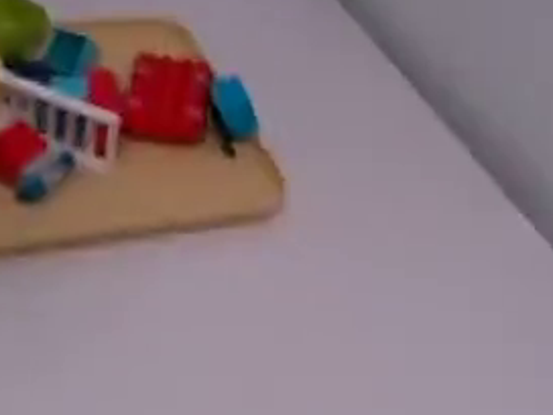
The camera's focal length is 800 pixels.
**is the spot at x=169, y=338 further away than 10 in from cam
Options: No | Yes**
Yes

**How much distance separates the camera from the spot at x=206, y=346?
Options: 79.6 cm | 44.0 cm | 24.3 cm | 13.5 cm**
44.0 cm

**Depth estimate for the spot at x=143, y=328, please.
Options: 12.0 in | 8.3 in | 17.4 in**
17.4 in

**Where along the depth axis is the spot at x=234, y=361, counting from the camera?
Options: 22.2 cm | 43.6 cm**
43.6 cm

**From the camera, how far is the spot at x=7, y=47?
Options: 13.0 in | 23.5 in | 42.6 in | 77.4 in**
23.5 in

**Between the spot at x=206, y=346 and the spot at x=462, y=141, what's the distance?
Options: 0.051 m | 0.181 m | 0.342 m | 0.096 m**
0.342 m

